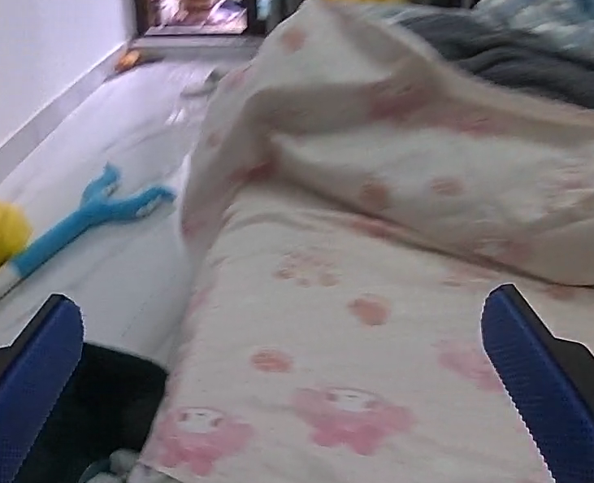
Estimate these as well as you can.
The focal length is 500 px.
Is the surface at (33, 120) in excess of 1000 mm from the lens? yep
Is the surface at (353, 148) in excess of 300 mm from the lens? yep
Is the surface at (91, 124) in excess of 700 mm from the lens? yep
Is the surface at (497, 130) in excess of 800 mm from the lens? nope
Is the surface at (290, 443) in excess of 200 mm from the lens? yep
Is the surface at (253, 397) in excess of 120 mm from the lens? yep
